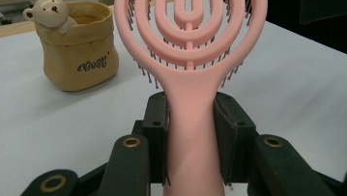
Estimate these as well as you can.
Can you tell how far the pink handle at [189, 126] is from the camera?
Estimated at 3.1 inches.

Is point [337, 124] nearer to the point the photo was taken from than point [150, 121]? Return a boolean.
false

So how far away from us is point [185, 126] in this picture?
That's 3.2 inches.

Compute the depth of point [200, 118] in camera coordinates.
Roughly 3.2 inches from the viewpoint.

